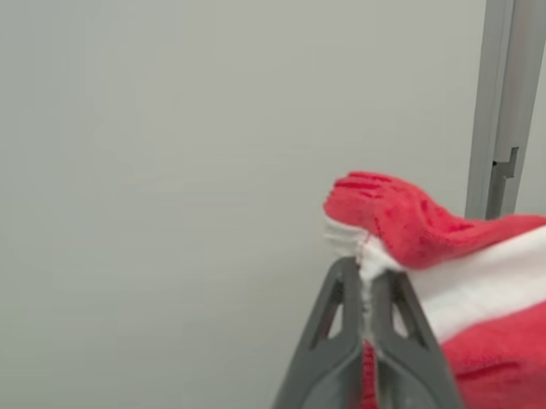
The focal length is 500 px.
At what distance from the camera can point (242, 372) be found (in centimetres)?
49.0

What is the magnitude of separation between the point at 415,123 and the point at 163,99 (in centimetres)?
19.5

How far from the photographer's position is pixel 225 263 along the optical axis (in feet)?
1.385

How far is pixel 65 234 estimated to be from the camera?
1.224 feet

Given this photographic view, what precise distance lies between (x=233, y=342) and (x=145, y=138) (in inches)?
8.24

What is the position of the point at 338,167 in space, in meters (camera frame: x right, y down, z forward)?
(0.053, -0.029, 0.404)

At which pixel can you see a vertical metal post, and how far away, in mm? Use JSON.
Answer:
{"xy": [514, 33], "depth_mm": 393}

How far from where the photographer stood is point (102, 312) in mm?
415

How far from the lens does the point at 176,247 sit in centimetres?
40.2

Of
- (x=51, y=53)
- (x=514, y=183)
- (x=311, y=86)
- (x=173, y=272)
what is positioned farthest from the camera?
(x=514, y=183)

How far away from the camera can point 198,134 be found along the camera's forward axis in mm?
360

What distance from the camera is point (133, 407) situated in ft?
1.555

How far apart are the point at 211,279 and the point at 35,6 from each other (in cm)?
22.7

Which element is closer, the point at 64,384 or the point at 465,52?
the point at 465,52

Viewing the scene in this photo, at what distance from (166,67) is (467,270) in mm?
266

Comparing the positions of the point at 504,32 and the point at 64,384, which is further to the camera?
the point at 64,384

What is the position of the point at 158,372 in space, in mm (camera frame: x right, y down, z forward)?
(-97, 146, 461)

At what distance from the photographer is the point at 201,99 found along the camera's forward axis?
0.348 m
